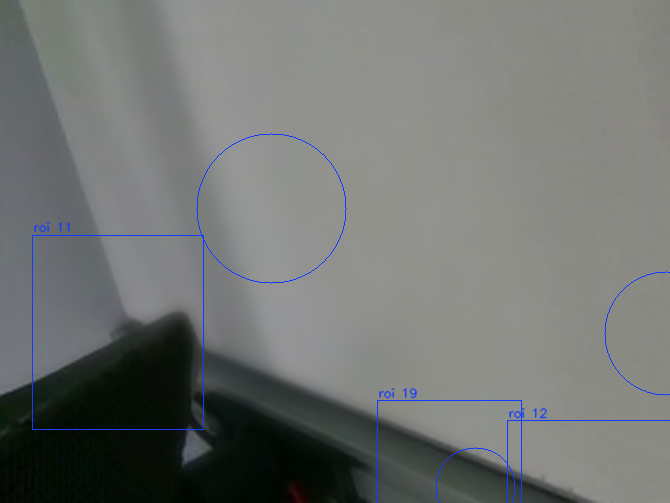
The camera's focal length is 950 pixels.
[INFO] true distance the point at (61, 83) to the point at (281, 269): 33 cm
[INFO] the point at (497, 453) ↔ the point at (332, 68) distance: 20 cm
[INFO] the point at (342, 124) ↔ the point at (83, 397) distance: 35 cm
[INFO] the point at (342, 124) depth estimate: 46 cm
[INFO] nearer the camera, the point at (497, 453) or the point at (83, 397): the point at (83, 397)
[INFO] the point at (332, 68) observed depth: 45 cm
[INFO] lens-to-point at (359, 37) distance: 42 cm
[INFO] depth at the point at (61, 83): 80 cm
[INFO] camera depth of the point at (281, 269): 58 cm
